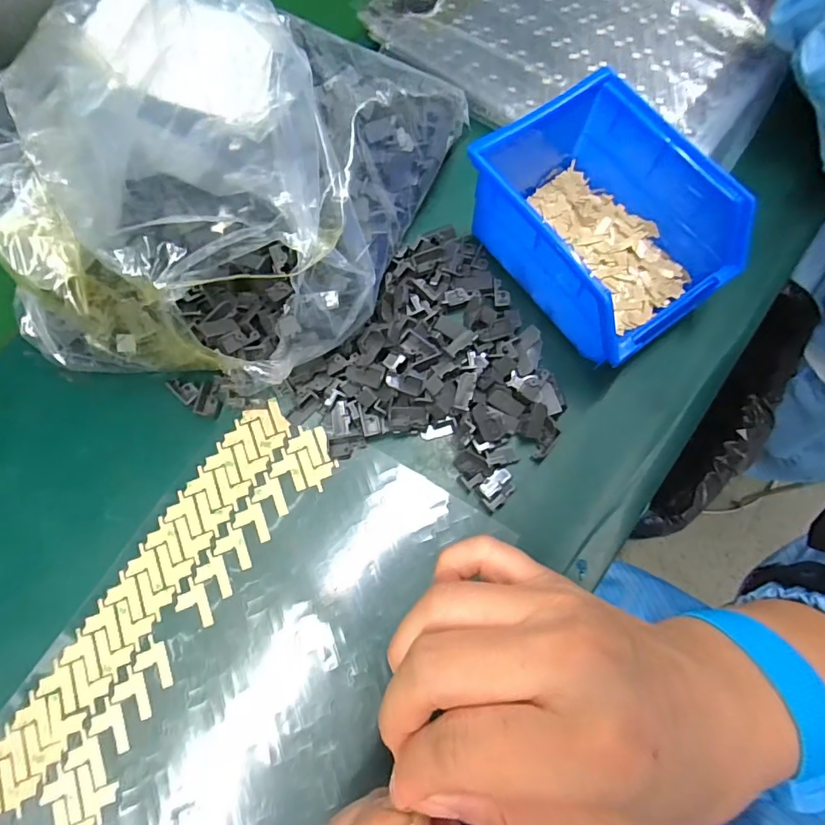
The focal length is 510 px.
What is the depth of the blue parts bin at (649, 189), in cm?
29.8
